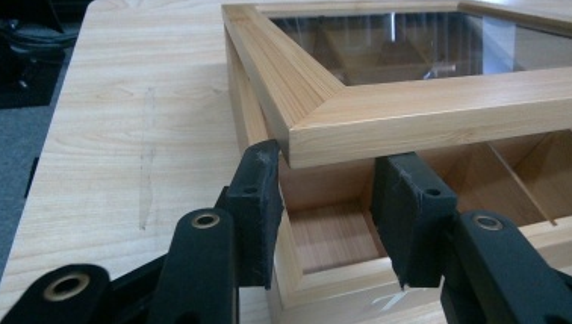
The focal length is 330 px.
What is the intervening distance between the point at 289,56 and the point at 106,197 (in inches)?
7.13

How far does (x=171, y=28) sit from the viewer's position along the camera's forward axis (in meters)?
0.389

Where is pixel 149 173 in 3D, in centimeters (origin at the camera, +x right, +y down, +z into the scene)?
(-10.7, 0.9, 26.1)

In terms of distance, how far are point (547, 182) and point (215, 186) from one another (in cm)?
24.7

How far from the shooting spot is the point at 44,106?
1.111 m

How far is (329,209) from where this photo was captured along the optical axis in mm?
245

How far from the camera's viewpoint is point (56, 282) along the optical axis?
0.055 meters

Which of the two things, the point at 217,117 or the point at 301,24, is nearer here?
the point at 301,24

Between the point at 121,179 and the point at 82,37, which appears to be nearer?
the point at 121,179

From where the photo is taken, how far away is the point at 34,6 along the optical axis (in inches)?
42.37

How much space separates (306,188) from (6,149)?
1.145 meters

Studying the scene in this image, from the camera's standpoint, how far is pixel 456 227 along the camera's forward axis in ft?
0.219

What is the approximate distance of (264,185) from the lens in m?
0.076

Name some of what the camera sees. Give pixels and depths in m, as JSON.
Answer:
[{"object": "lid", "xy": [432, 112], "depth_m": 0.086}, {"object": "box wall", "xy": [339, 294], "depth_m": 0.141}]

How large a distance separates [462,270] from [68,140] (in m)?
0.304

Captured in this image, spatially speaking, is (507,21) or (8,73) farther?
(8,73)

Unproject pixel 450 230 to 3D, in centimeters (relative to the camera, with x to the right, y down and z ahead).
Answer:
(3.5, 1.5, 7.0)

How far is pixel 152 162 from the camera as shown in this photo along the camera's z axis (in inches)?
10.51
